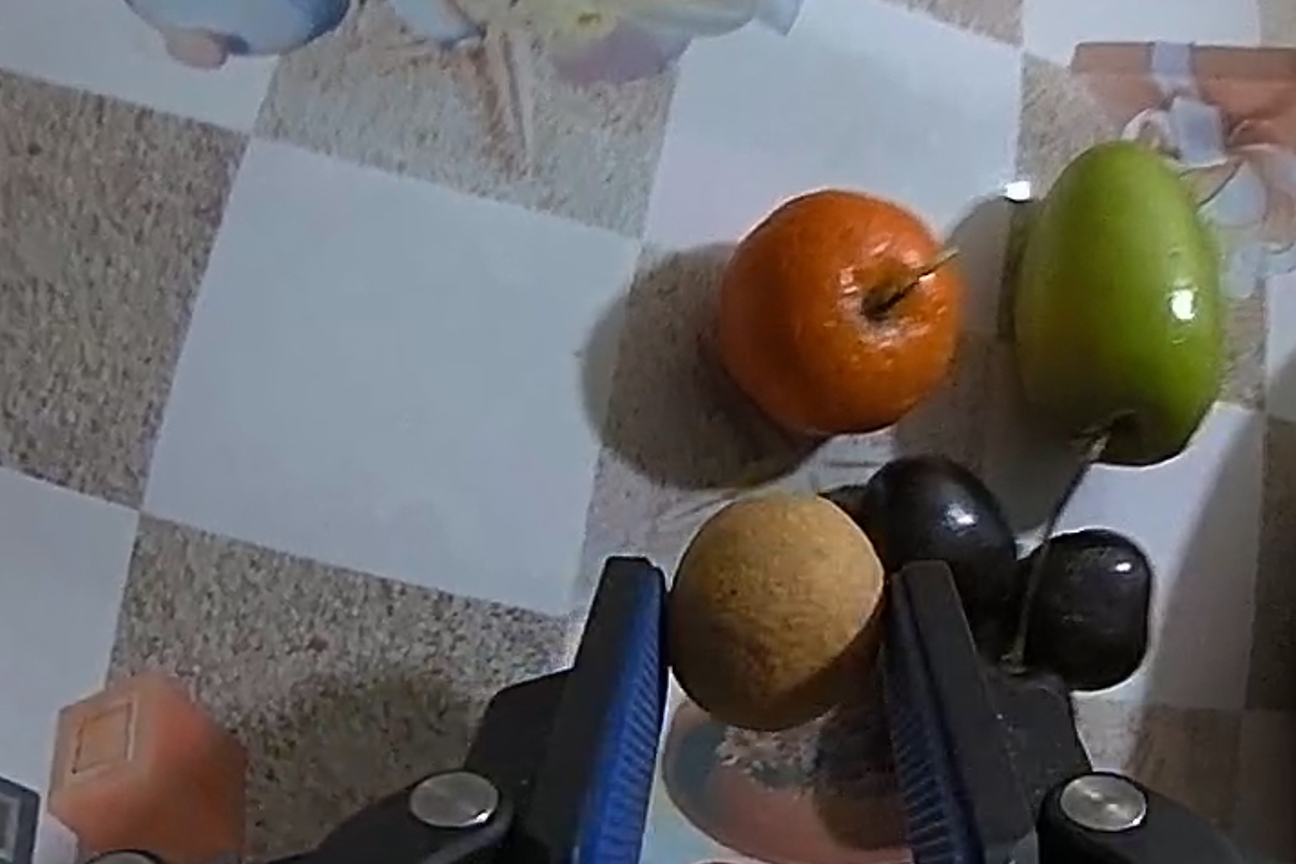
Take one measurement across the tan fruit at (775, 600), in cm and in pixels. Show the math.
Real span ≈ 2.7 cm
Endpoints: (768, 733), (781, 494)
Span in pixels = √((781 − 768)² + (733 − 494)²) = 239 px
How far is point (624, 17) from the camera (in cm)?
19.0
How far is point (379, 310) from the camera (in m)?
0.164
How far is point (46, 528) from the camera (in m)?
0.137
